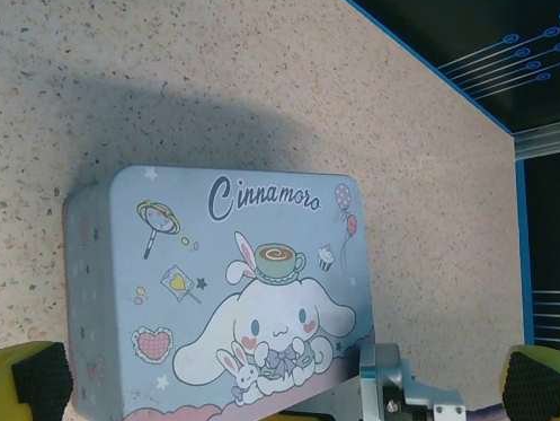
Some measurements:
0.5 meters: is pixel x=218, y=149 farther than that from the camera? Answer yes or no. no
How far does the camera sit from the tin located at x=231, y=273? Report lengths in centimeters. The distance from the camera to the tin located at x=231, y=273 is 22 centimeters.
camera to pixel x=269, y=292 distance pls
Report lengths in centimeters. Measured from the camera, pixel x=269, y=292 is 24 centimeters away.
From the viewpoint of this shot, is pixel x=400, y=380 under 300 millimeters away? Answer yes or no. yes
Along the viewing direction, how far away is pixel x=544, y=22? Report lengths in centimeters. The estimated depth of pixel x=544, y=22 from the camera is 50 centimeters.
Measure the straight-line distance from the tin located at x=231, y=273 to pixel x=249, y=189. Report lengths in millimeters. distance from the tin located at x=231, y=273 to pixel x=249, y=189 is roughly 46 millimeters
